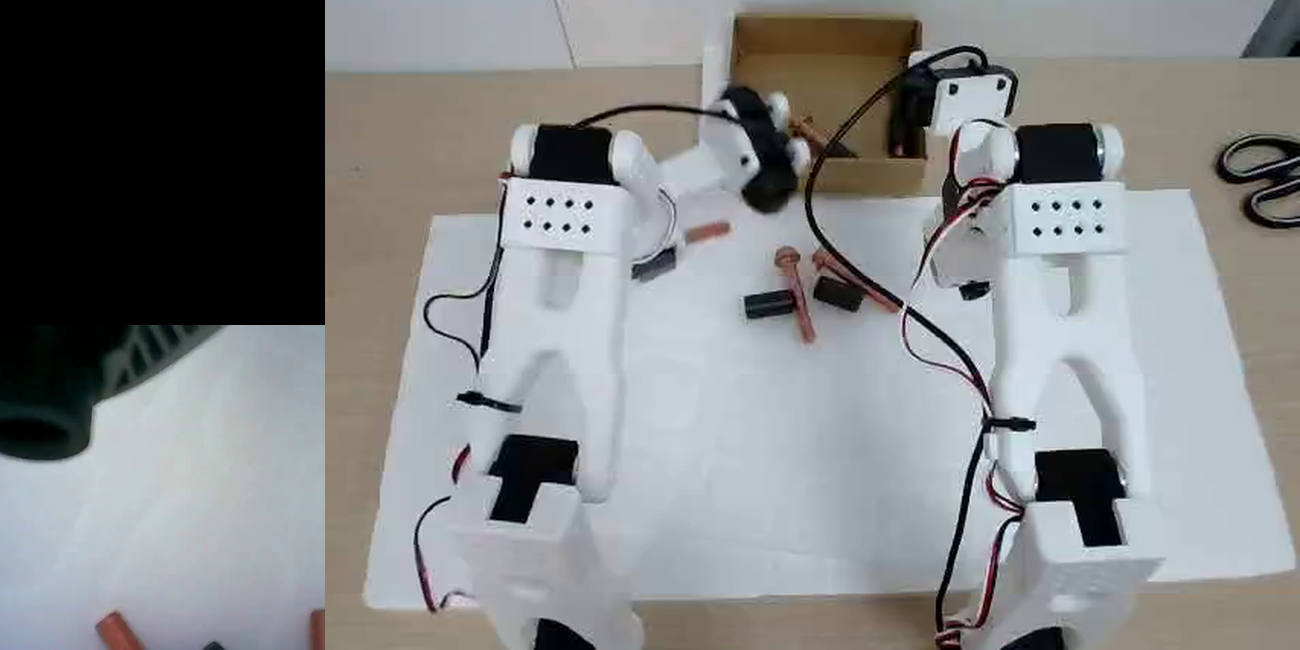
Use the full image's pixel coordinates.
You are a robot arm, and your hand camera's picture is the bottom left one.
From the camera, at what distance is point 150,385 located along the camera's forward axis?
0.22 meters

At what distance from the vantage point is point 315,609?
0.26 meters

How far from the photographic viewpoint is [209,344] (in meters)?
0.21

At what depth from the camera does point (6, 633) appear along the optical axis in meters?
0.27

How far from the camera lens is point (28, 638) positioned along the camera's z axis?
26.5 cm

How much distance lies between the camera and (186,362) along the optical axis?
0.700 ft
